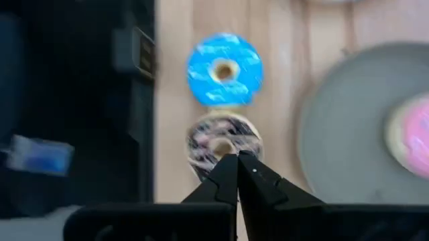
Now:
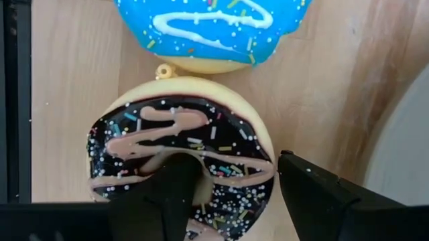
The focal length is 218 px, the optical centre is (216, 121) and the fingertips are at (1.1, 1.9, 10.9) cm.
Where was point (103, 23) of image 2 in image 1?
[184, 97]
